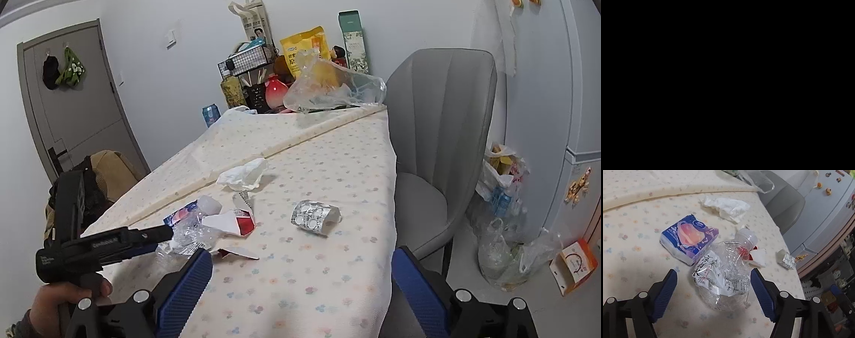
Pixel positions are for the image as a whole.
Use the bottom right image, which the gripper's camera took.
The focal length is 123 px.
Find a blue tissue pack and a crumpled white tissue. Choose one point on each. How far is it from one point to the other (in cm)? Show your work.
Blue tissue pack: pixel (689, 238), depth ≈ 15.1 cm
Crumpled white tissue: pixel (727, 207), depth ≈ 22.1 cm
Difference across the image ≈ 7.9 cm
Depth difference = 22.1 − 15.1 = 7.0 cm
Distance = √(difference across the image² + depth difference²) = √(7.9² + 7.0²) = 10.6 cm
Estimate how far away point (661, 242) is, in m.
0.145
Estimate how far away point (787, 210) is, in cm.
62.5
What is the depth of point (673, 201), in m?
0.216
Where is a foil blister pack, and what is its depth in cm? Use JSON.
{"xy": [786, 260], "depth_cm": 22.0}
